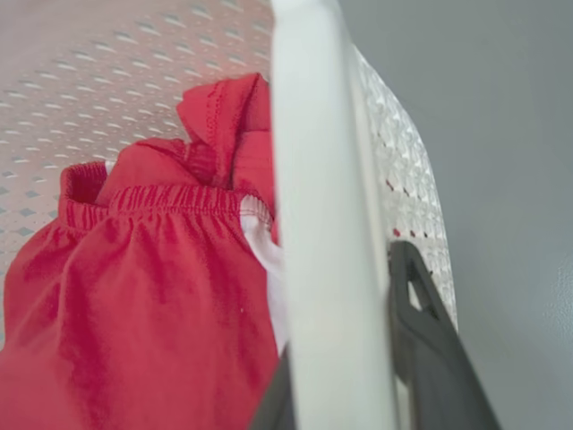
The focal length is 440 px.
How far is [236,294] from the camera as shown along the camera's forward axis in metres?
0.18

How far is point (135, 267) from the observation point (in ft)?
0.59

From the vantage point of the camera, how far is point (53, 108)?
8.32 inches

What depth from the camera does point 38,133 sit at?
8.87 inches

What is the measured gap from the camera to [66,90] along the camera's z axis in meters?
0.20

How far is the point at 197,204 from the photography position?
183mm

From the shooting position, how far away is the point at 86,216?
7.94 inches

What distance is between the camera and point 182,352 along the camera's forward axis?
171mm
